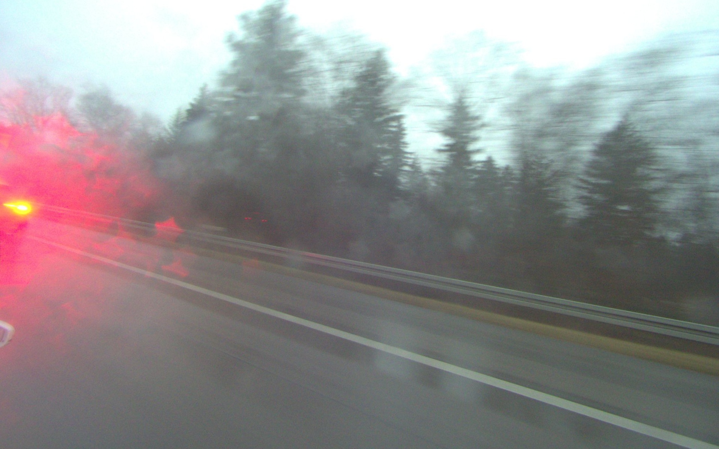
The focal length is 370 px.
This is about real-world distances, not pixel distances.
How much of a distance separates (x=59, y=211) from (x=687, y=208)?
18.9 m

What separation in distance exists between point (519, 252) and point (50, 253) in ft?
84.6

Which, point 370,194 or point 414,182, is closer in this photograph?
point 370,194

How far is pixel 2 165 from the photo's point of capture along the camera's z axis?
751 cm

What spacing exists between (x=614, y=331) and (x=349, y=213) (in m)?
25.2

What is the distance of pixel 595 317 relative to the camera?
7.55m

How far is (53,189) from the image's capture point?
819cm

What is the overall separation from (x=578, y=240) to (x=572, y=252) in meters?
0.49

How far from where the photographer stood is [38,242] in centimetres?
816

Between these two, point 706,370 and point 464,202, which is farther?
point 464,202

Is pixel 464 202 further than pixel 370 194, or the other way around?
pixel 464 202

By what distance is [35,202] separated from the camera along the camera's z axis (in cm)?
796

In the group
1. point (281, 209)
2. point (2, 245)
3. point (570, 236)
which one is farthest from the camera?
point (281, 209)

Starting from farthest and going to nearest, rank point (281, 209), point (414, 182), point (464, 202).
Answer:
point (414, 182) > point (464, 202) > point (281, 209)

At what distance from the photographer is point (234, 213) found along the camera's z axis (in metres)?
20.6

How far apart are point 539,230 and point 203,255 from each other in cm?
1295

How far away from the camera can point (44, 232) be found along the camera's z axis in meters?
8.22

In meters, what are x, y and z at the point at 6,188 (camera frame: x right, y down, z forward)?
(-7.35, -0.92, 7.65)

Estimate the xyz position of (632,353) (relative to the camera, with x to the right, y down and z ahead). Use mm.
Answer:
(5091, 2151, 6933)

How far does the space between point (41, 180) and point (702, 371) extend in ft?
43.7

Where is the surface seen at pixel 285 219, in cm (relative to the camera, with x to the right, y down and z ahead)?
(-422, -83, 2046)

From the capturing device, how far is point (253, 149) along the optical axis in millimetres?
19415

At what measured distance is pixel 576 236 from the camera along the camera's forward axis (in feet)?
42.2
